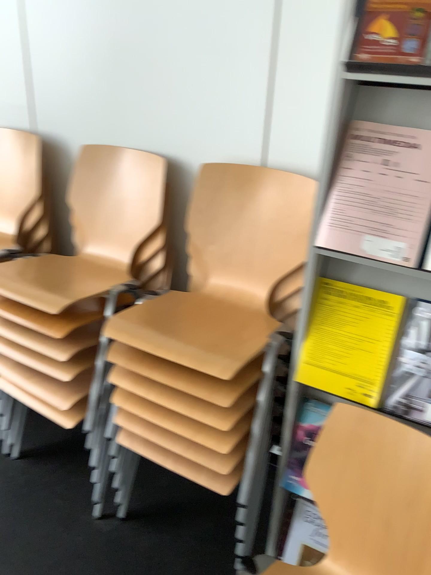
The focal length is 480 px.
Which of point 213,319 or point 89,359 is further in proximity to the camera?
point 89,359

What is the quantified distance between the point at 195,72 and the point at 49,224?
0.90 m

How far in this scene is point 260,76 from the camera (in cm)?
144

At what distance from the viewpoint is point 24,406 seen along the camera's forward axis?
6.36 ft

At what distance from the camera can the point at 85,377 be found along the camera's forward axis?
1.55 m

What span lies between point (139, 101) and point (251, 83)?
16.9 inches

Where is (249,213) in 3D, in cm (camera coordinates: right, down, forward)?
(11, -21, 151)

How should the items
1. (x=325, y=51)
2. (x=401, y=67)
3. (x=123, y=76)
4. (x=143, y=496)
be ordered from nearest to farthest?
1. (x=401, y=67)
2. (x=325, y=51)
3. (x=123, y=76)
4. (x=143, y=496)

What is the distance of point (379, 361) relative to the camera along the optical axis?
115cm

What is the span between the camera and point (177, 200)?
1.72 m

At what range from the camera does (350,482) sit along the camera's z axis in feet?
3.67

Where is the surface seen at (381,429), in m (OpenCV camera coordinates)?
(0.37, 0.33, 1.07)

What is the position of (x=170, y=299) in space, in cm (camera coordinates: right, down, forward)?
(-14, 6, 153)

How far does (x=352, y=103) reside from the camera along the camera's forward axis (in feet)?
3.44

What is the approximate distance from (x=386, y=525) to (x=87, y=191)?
1450 mm

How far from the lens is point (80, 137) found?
1823 millimetres

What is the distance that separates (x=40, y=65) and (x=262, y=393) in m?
1.45

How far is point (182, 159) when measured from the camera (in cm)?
166

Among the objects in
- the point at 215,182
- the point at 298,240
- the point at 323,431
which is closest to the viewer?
the point at 323,431

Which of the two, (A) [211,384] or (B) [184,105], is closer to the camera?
(A) [211,384]

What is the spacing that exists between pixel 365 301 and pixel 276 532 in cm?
93

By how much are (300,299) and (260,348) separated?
25 cm
